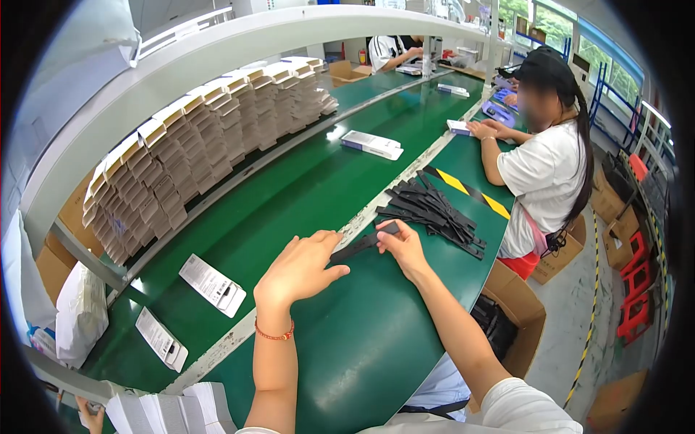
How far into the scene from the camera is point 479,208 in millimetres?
522

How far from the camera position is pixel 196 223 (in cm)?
58.5

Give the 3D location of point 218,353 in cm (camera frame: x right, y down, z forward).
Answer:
(-25.2, 26.8, 34.6)

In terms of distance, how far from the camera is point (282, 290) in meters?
0.226

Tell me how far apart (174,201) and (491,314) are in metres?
1.375

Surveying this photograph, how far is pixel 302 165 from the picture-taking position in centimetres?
76.1

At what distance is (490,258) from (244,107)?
0.836 metres

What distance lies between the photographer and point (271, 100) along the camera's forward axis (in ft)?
2.258

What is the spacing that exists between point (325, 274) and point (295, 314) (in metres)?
0.193

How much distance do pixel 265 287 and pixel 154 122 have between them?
66.4cm

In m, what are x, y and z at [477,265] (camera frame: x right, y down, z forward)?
(0.303, 0.095, 0.426)

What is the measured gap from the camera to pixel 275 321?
22.8cm

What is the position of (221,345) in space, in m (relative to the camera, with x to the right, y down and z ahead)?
(-0.246, 0.250, 0.356)

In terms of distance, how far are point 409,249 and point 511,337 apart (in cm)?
90.6

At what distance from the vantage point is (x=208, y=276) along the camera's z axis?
0.437m

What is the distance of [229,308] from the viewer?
0.414 metres

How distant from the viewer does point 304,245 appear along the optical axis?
27.8 cm
